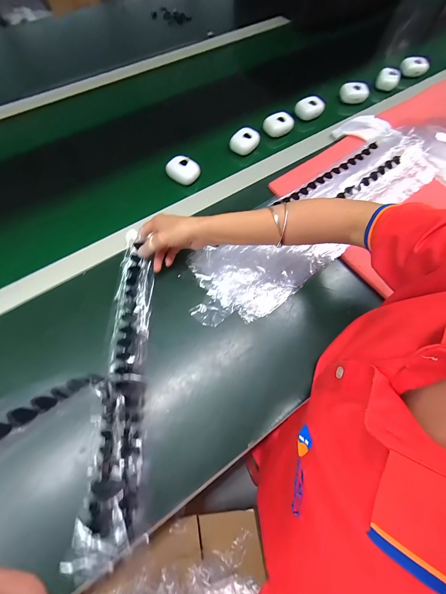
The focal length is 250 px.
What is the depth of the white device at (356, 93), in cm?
59.7
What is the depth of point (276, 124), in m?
0.533
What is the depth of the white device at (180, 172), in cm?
48.2
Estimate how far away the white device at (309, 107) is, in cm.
56.7
